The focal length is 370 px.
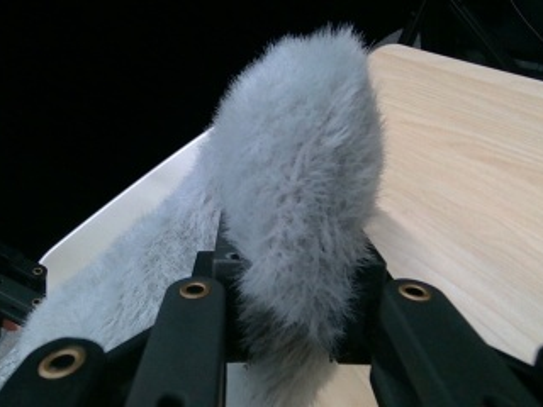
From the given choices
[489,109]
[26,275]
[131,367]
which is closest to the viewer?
[131,367]

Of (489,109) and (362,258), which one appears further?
(489,109)

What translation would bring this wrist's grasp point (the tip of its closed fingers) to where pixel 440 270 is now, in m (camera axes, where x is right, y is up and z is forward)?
(0.138, -0.049, 0.201)

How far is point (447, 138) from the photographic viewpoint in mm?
396

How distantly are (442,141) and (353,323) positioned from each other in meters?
0.367

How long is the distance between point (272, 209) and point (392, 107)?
42.1 cm

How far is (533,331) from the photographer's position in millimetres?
266

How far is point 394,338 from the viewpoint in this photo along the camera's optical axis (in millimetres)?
64

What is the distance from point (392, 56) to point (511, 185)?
263 mm

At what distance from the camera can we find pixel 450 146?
0.388 metres

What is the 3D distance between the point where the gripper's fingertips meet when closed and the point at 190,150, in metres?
0.299

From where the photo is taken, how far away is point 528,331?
10.49 inches

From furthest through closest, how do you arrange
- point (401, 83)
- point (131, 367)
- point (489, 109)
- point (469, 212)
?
point (401, 83), point (489, 109), point (469, 212), point (131, 367)

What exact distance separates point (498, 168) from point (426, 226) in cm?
8.7

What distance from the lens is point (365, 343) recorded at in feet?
0.260

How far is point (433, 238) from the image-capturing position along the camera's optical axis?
33.3cm

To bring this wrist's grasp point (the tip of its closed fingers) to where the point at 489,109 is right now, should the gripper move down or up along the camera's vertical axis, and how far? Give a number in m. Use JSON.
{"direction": "up", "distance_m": 0.105}

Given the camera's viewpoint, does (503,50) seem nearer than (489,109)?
No

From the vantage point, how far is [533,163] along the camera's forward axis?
34.4 centimetres

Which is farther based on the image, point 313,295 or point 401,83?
point 401,83

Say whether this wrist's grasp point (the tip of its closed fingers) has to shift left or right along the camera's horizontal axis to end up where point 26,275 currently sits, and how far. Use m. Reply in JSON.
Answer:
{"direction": "left", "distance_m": 0.141}

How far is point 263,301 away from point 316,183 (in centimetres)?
2.7

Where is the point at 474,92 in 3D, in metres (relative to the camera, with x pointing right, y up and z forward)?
(0.223, 0.123, 0.422)

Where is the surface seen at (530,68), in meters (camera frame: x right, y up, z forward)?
(0.830, 0.435, 1.242)

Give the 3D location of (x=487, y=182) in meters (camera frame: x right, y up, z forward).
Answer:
(0.196, 0.019, 0.349)

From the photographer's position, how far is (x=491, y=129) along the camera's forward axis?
0.383 metres

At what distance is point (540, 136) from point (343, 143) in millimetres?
368
